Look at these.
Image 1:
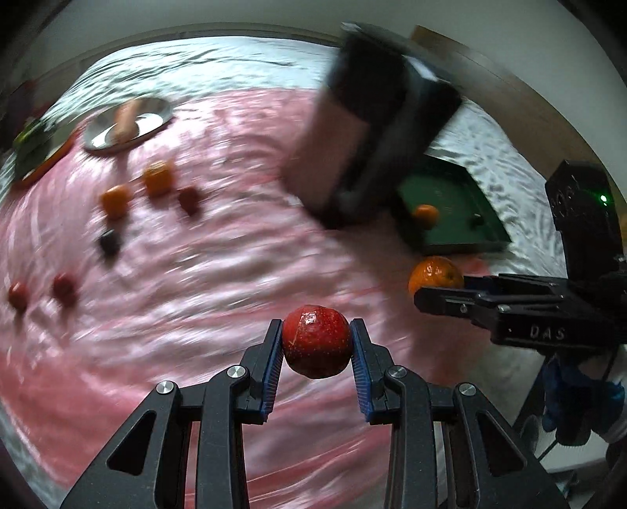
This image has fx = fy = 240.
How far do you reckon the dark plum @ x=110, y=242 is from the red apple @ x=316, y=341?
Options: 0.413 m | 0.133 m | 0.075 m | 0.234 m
0.234 m
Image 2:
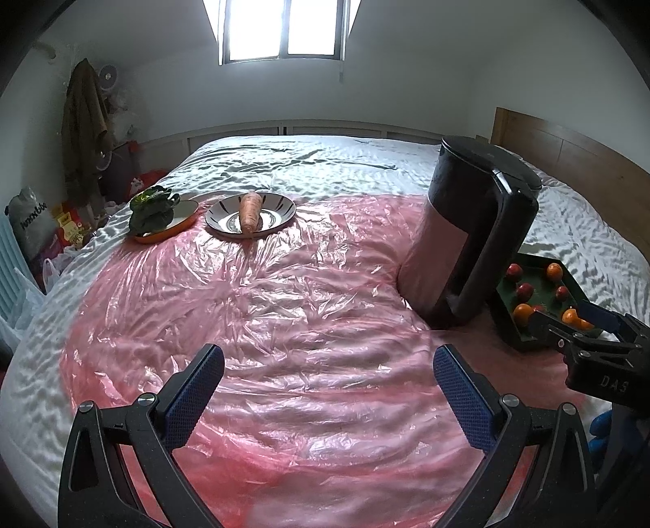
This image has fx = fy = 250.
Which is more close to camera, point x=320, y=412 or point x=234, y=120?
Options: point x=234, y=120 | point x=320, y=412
point x=320, y=412
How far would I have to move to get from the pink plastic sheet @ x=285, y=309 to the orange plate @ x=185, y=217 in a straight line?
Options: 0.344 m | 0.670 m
0.344 m
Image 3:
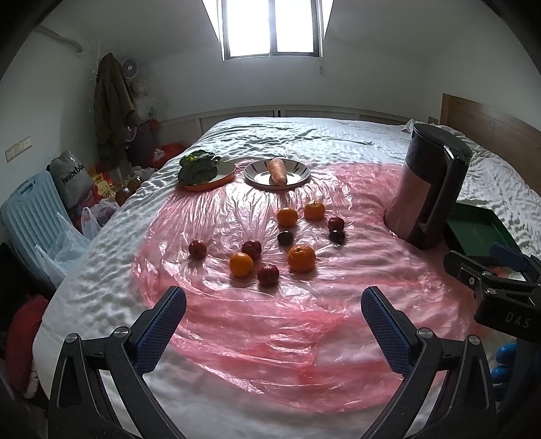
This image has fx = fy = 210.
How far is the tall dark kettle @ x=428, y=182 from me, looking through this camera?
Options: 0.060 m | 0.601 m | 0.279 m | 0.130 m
0.279 m
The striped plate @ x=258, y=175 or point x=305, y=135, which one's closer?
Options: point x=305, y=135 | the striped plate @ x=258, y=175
the striped plate @ x=258, y=175
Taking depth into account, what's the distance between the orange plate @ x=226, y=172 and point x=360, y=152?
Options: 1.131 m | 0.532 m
0.532 m
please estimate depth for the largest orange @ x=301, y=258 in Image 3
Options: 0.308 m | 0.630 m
0.308 m
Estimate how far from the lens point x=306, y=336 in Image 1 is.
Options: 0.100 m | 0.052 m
0.100 m
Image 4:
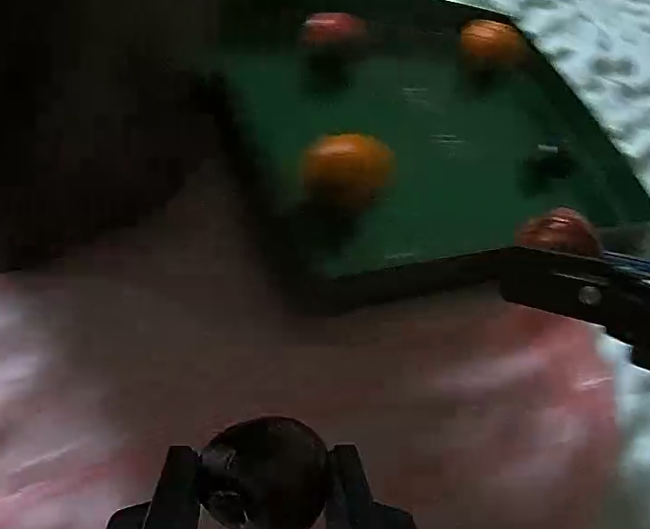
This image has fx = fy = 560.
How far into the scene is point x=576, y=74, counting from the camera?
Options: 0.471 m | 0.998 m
0.471 m
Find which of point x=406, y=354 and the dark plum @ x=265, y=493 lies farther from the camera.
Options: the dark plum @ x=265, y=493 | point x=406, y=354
point x=406, y=354
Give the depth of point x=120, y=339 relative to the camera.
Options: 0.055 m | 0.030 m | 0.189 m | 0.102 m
0.189 m
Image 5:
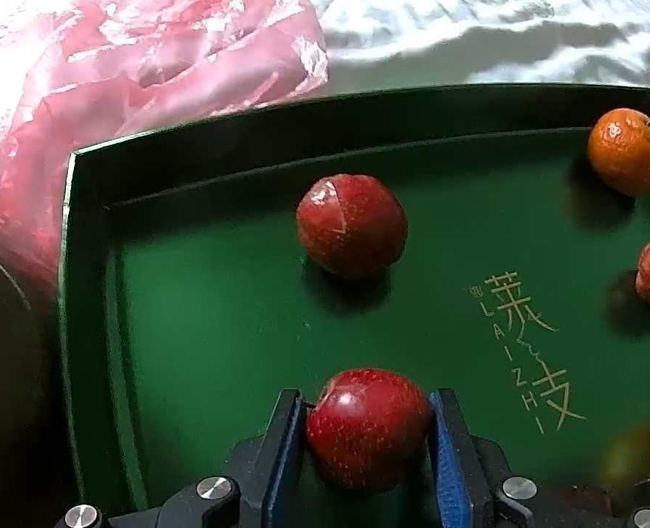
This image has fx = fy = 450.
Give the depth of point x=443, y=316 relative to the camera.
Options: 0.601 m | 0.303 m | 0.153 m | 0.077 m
0.153 m
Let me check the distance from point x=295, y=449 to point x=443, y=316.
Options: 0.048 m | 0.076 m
0.076 m
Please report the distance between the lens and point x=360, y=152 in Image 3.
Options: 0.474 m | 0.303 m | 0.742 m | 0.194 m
0.742 m
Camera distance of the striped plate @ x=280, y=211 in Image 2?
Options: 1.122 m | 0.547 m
0.547 m
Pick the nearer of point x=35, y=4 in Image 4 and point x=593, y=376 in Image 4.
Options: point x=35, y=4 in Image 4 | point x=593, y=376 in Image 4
point x=35, y=4 in Image 4
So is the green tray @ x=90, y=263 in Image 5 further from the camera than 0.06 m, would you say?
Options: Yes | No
Yes
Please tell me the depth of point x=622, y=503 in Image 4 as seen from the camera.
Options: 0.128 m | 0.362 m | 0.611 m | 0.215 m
0.215 m
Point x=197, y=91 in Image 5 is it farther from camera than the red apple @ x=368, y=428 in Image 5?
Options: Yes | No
Yes
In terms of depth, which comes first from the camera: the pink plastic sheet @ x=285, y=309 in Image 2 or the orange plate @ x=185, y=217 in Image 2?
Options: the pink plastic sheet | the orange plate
the pink plastic sheet
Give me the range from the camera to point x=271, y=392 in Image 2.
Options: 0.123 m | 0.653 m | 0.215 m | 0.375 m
0.215 m
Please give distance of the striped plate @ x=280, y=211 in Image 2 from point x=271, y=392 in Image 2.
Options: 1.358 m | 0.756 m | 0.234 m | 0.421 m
0.421 m
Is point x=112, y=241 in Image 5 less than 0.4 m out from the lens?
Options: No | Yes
Yes
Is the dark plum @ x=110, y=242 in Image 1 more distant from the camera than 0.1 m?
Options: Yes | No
Yes
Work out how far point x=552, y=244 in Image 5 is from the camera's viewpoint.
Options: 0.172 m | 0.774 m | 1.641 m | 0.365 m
0.172 m
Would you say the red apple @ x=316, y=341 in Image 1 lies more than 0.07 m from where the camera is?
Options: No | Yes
Yes
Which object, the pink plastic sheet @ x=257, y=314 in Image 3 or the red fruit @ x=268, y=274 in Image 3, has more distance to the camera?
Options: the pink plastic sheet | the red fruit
the red fruit
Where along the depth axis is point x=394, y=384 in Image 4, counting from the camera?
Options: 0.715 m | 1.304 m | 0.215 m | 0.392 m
0.215 m
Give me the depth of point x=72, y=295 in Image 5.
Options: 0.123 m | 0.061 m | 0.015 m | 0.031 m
0.123 m
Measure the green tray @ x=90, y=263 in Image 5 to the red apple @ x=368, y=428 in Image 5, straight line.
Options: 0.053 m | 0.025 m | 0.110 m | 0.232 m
0.110 m
